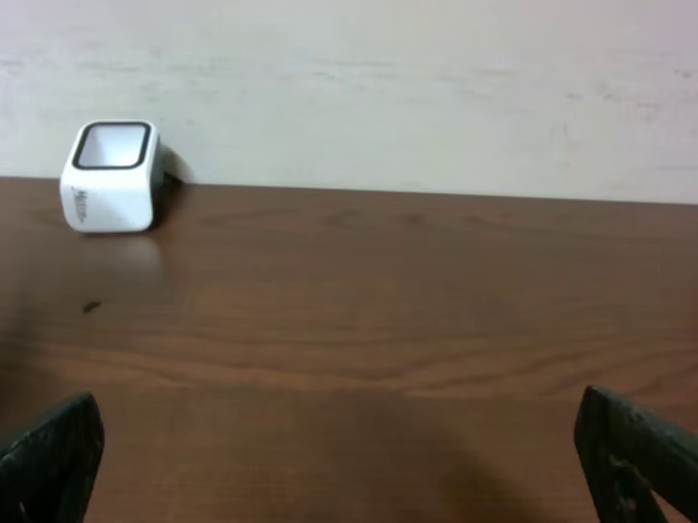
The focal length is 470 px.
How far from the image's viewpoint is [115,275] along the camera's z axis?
419 millimetres

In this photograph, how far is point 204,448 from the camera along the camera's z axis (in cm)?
27.5

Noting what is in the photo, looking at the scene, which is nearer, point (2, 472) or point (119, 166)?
point (2, 472)

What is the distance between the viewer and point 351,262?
463mm

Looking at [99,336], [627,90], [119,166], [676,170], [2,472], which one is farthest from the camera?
[676,170]

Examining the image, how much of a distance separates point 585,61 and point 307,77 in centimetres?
31.3

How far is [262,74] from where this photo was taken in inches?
21.12

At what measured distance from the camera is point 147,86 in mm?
540

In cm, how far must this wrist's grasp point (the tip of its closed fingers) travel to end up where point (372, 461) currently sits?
20.0

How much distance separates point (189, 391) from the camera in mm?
311

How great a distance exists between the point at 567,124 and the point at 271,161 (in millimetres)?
363

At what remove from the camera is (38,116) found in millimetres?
555

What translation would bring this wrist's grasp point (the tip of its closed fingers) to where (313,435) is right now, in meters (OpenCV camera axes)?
(-0.018, 0.072, 0.194)

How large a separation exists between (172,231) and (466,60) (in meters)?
0.376

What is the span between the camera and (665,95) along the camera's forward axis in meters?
0.557

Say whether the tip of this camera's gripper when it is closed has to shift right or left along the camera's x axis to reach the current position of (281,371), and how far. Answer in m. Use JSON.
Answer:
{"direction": "left", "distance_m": 0.044}

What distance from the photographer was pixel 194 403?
0.303 meters

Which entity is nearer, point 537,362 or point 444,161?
point 537,362

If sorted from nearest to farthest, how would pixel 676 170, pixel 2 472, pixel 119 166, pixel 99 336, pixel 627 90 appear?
pixel 2 472
pixel 99 336
pixel 119 166
pixel 627 90
pixel 676 170

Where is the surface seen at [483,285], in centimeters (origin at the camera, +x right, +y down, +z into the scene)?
(12.4, 2.2, 44.0)

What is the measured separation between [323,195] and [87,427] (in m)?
0.516

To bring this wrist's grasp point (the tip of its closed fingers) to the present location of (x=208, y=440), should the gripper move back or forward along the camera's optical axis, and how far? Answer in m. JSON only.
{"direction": "forward", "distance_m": 0.185}

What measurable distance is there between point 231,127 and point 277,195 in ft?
0.323

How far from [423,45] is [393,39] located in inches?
1.36

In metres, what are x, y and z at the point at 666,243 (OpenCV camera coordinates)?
(0.353, -0.020, 0.534)

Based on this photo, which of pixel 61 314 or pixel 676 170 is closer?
pixel 61 314

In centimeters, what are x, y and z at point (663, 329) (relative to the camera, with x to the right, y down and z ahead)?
(26.2, 5.6, 40.1)
